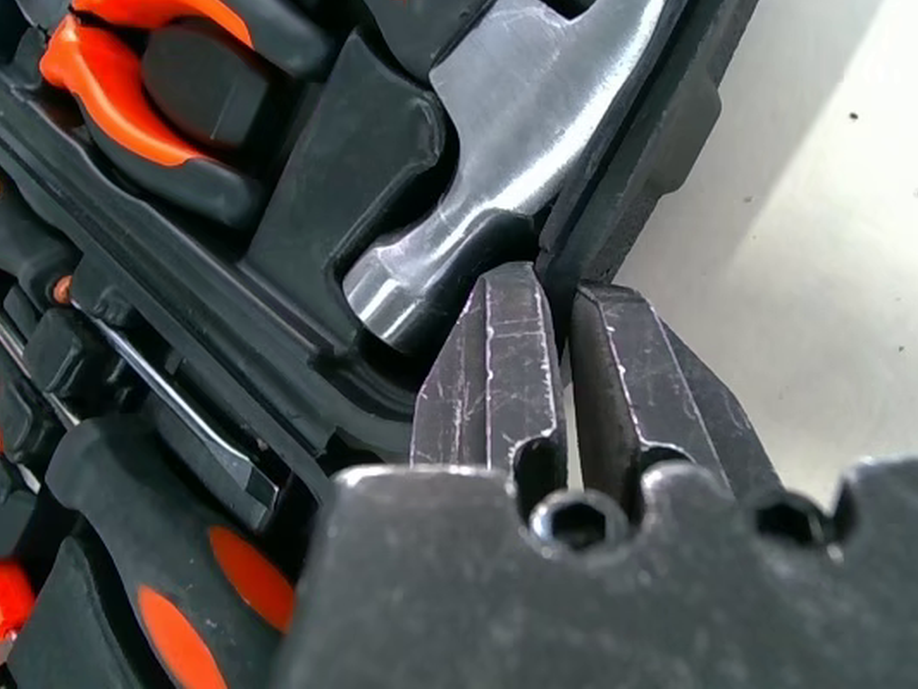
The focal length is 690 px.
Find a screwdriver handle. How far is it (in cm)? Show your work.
Position in the image: (212, 602)
Endpoints: (124, 586), (224, 522)
Apparent size = √((224 - 124)² + (586 - 522)²) = 119 px
Real size ≈ 2.4 cm
Depth = focal length · real size / apparent size = 690 · 2.4 / 119 = 13.9 cm
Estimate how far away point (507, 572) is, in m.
0.046
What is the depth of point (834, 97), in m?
0.117
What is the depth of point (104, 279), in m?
0.162
